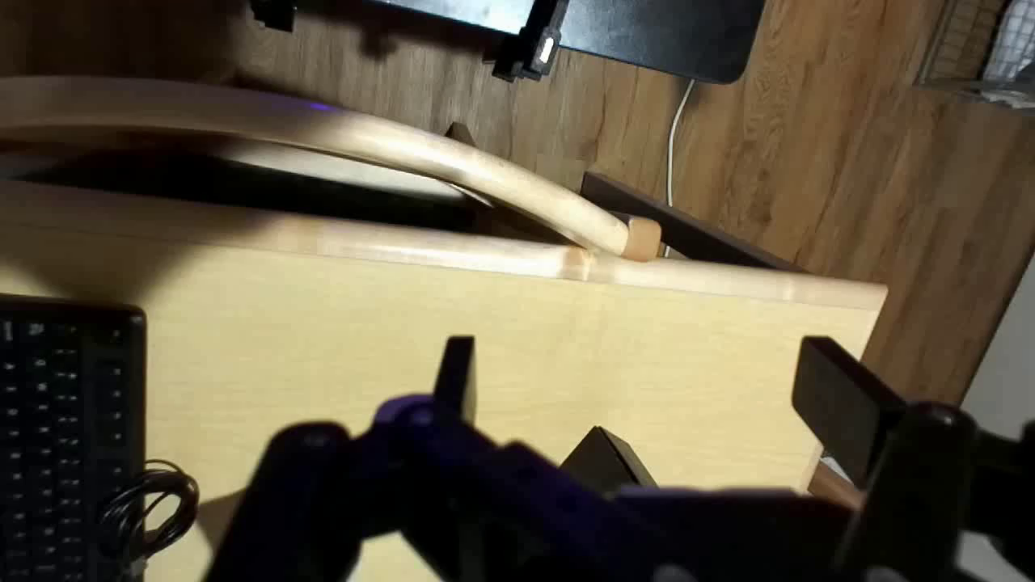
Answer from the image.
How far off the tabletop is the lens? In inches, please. About 18.9 inches.
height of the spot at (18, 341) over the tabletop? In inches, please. About 0.8 inches.
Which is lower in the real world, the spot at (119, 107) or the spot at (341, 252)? The spot at (341, 252).
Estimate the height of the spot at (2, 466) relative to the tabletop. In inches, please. About 0.8 inches.
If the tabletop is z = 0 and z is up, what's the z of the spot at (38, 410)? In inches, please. About 0.8 inches.
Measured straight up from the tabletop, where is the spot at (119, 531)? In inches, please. About 1.4 inches.
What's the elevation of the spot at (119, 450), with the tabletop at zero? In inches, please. About 0.8 inches.
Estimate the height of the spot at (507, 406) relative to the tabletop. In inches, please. About 0.0 inches.
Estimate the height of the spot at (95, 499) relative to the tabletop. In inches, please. About 0.8 inches.
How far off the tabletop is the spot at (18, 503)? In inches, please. About 0.8 inches.
